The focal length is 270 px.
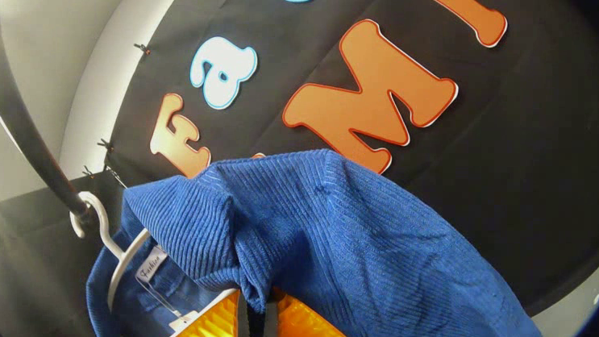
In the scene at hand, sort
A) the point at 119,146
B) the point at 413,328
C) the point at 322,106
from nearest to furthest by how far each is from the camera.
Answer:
the point at 413,328, the point at 322,106, the point at 119,146

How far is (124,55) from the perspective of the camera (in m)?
0.853

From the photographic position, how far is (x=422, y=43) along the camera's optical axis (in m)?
0.514

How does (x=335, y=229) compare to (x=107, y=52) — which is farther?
(x=107, y=52)

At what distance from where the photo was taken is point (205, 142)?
0.742 meters

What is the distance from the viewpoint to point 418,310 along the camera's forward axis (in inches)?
4.74

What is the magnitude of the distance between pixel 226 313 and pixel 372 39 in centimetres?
67.5

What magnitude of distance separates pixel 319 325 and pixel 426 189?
0.618m

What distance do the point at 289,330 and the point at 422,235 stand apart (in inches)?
3.82

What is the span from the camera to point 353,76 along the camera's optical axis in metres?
0.603

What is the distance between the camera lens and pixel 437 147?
1.922 feet

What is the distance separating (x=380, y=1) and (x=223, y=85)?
0.536m

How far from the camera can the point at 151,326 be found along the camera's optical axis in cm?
13.3

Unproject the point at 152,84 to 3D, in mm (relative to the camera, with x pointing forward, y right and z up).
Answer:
(789, -523, 364)

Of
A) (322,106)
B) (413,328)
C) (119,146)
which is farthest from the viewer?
(119,146)

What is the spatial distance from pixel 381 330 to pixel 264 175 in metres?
0.127

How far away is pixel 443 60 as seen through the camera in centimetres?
51.1

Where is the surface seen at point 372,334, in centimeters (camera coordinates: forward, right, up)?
(11.7, 4.8, -10.7)

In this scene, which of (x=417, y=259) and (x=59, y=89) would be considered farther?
(x=59, y=89)

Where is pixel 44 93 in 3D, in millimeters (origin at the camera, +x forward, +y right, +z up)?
(753, -1237, 464)

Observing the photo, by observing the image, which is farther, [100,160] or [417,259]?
[100,160]

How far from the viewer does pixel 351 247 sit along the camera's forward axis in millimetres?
133

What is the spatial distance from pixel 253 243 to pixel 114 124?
1.066 m
